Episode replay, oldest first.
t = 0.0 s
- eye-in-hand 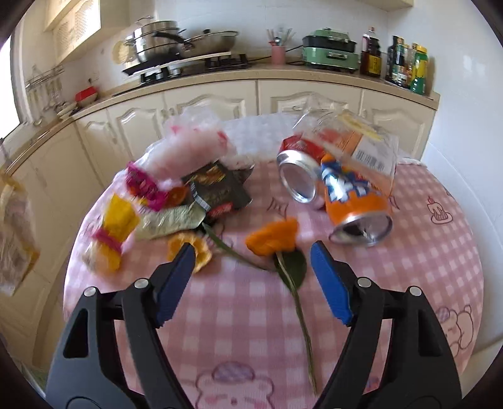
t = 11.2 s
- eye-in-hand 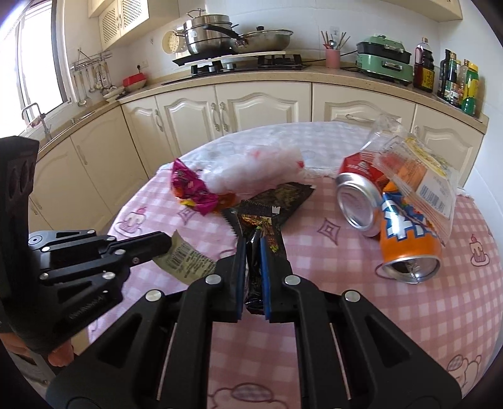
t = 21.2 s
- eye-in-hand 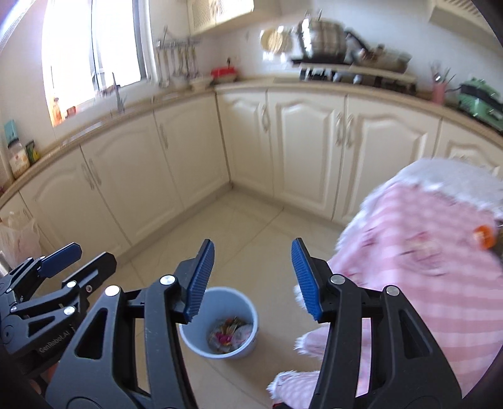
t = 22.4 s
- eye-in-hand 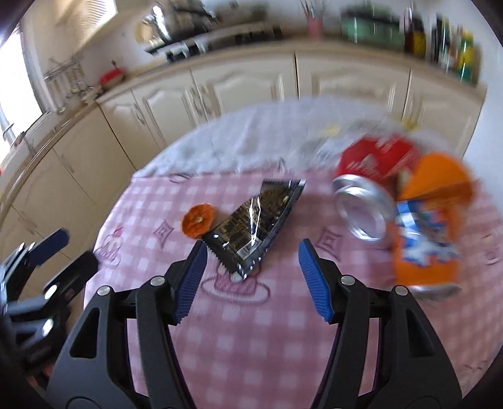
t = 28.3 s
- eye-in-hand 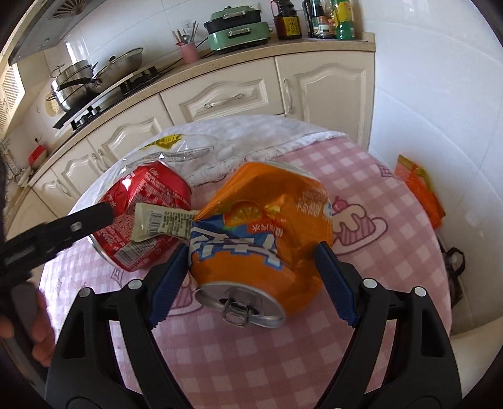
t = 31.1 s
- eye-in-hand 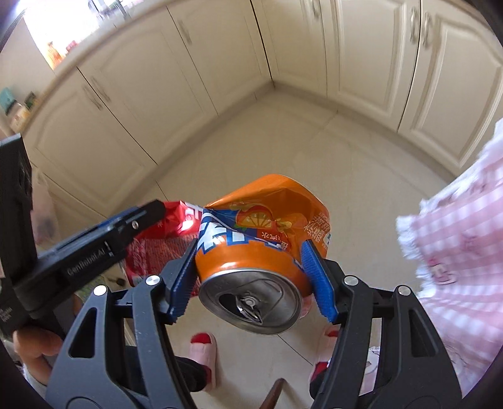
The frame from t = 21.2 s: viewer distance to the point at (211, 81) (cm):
141.2
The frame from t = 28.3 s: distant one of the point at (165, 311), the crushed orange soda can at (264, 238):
crushed orange soda can at (264, 238)
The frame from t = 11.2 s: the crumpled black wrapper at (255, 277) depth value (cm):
10.7
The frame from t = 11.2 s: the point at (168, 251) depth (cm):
14.5
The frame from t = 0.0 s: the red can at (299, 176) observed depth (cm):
18.0
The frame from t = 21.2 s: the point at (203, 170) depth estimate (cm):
126.9
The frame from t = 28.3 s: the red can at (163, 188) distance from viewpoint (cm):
15.6
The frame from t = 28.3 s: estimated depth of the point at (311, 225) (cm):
11.3
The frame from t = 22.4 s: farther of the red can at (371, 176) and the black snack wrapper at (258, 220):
black snack wrapper
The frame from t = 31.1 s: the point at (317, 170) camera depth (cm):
78.2
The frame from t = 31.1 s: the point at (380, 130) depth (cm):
75.9
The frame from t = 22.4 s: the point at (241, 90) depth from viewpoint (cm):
66.1
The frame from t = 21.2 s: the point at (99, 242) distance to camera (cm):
80.7
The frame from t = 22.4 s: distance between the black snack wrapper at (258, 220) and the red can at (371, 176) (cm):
9.6
